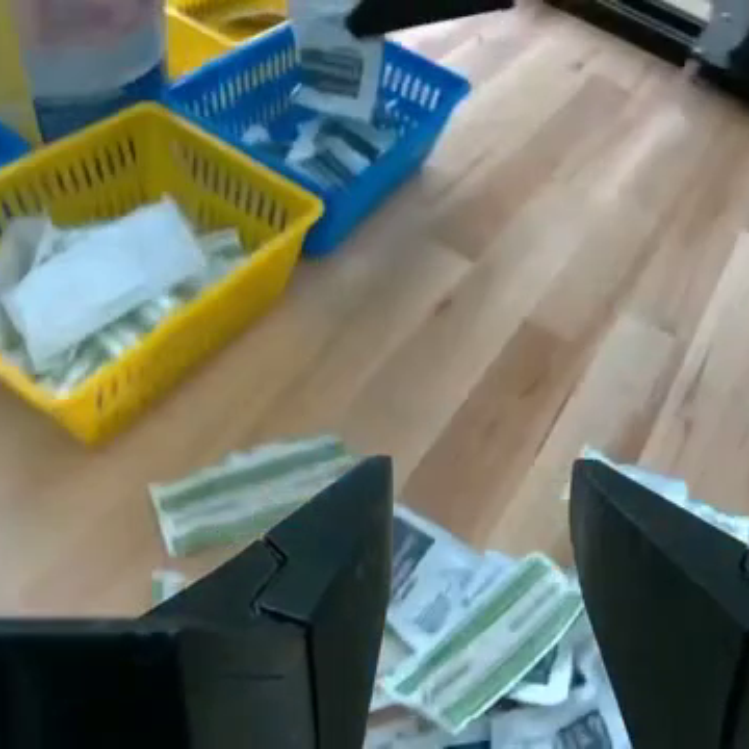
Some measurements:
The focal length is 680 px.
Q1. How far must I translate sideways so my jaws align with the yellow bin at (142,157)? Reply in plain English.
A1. The off-center distance of the yellow bin at (142,157) from the gripper centerline is 15.4 cm left.

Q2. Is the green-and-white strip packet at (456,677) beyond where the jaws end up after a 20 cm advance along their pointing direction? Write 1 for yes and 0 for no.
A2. 0

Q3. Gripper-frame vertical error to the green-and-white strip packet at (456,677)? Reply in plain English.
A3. Relative to where the jaws point in the wrist view, the green-and-white strip packet at (456,677) is 13.0 cm down.

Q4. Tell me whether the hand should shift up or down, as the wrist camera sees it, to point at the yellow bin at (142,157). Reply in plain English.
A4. Judging by the wrist camera, the tool tip reaches alignment with the yellow bin at (142,157) by moving up.

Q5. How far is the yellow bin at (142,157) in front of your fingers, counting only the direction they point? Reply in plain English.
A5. In the gripper's forward direction, the gap from the tips to the yellow bin at (142,157) measures 26.2 cm.

